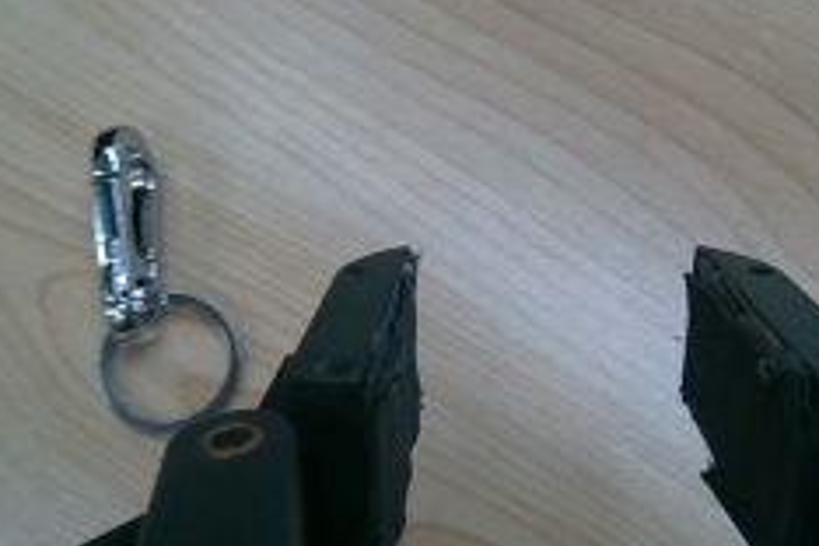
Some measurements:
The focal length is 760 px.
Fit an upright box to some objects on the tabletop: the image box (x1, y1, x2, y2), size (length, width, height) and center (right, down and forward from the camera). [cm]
1. silver keychain clip: [91, 126, 242, 434], [6.0, 2.9, 2.2], [-5.8, 0.3, 16.8] cm

